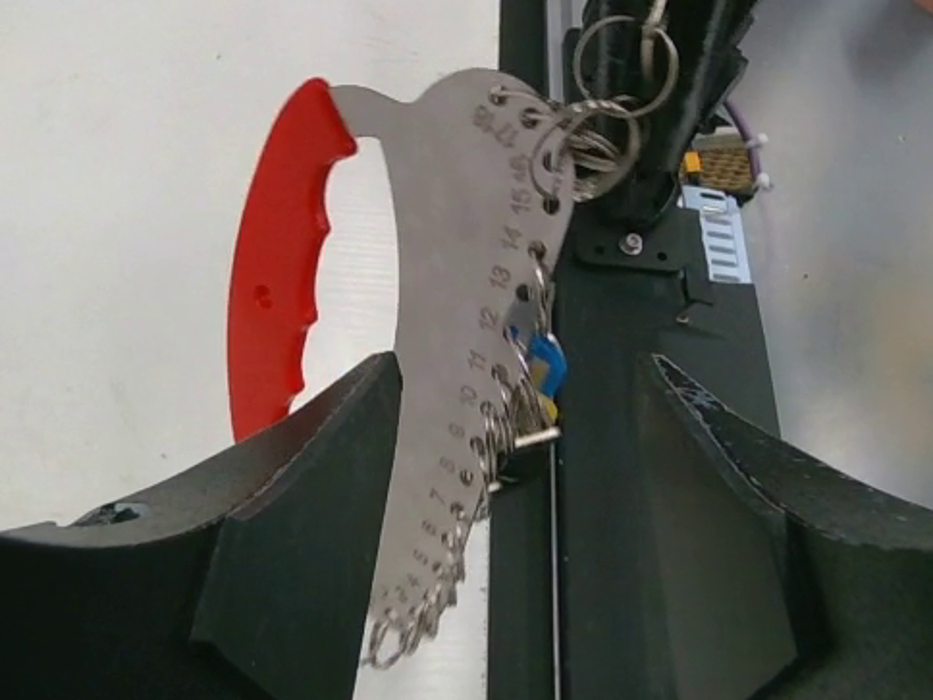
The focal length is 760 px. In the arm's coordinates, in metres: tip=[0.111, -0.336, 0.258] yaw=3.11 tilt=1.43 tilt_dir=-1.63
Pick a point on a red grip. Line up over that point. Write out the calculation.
Red grip: at (284, 224)
Going straight down, the gripper lands at: (496, 406)
Gap right in the picture ~ -0.053 m
Gap up in the picture ~ 0.048 m
Picture right, in the arm's axes = (cos(yaw), sin(yaw)) = (cos(3.11), sin(3.11)) = (-1.000, 0.032)
Picture up, in the arm's axes = (-sin(yaw), cos(yaw)) = (-0.032, -1.000)
Move = gap right * picture right + gap up * picture up = -0.053 * (-1.000, 0.032) + 0.048 * (-0.032, -1.000) = (0.051, -0.050) m
New position = tip + move = (0.111, -0.336) + (0.051, -0.050) = (0.162, -0.386) m
Distance to move = sqrt(0.051**2 + (-0.050)**2) = 0.071 m
Lined up to begin with (within 0.02 m)? 0.071 >= 0.02, so no
